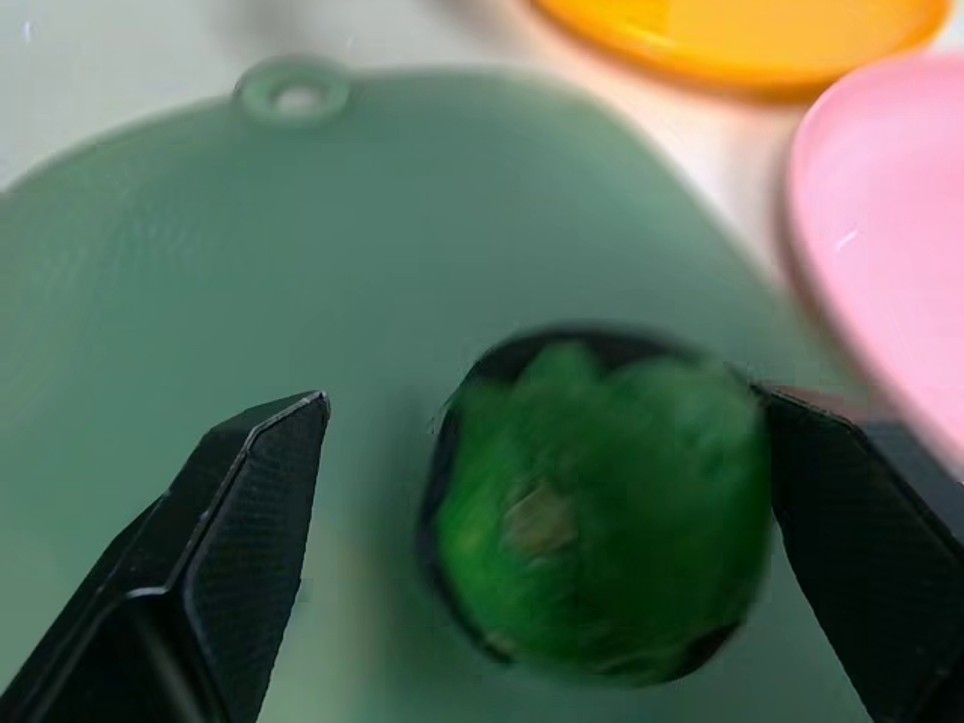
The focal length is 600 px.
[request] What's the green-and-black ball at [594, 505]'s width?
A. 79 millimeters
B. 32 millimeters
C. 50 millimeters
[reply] C
